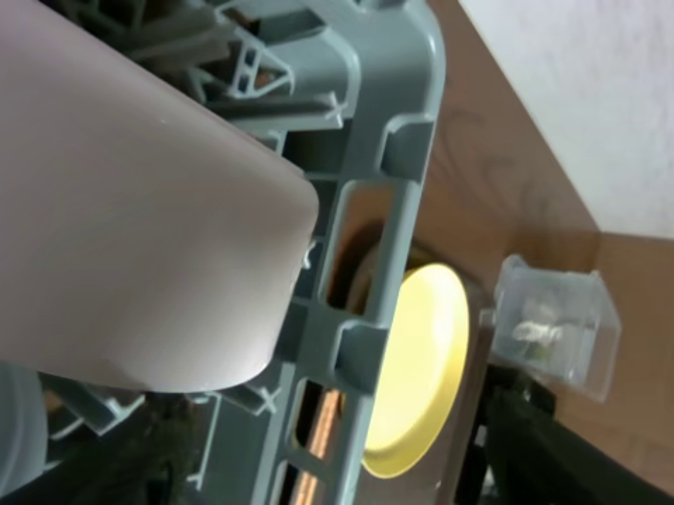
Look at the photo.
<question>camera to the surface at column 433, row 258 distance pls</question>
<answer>42.7 cm</answer>
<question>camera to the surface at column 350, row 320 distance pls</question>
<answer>20.5 cm</answer>
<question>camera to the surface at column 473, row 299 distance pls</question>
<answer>50.4 cm</answer>
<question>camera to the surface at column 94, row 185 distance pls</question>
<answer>7.3 cm</answer>
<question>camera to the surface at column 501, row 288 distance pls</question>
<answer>57.1 cm</answer>
